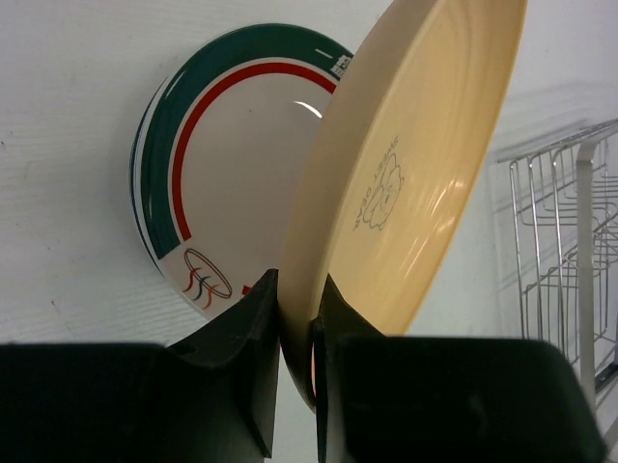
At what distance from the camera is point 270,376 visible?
10.3cm

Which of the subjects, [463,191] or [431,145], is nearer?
[431,145]

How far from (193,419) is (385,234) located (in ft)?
0.531

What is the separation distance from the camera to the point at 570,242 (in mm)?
593

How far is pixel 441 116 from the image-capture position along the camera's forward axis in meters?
0.195

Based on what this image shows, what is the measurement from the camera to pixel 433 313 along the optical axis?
0.422 meters

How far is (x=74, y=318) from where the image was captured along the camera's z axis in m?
0.226

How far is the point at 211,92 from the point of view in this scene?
0.711ft

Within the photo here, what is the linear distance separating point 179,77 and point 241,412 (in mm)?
189

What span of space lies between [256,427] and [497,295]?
1.610 ft

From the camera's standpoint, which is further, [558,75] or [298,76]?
[558,75]

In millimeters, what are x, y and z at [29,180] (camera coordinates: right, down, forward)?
(-156, -31, 206)

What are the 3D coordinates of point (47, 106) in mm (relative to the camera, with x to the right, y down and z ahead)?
(-146, -72, 206)

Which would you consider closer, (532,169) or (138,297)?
(138,297)

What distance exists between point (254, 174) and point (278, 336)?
0.526 ft

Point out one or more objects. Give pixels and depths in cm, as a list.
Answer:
- tan plate [405, 164]: 18.7 cm
- top ringed plate [228, 164]: 24.1 cm

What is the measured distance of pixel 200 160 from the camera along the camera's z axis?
22.7cm

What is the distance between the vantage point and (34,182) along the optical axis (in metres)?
0.207
